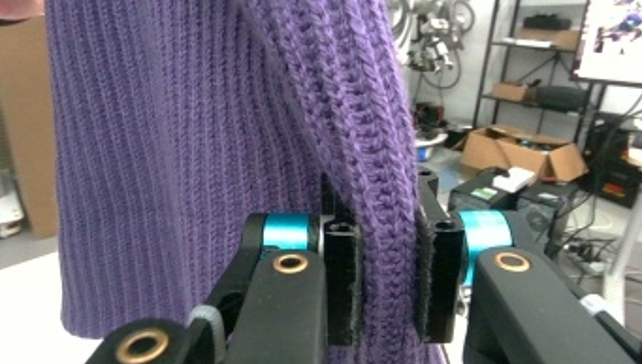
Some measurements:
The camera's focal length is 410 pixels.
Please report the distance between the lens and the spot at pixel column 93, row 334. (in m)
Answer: 0.184
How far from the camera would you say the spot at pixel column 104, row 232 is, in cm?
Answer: 18.3
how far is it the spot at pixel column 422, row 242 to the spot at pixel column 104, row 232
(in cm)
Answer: 15.2
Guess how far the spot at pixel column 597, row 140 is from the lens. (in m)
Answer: 2.437
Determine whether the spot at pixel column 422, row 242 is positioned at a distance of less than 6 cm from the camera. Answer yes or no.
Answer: No.
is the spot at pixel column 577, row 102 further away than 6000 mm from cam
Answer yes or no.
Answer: No.
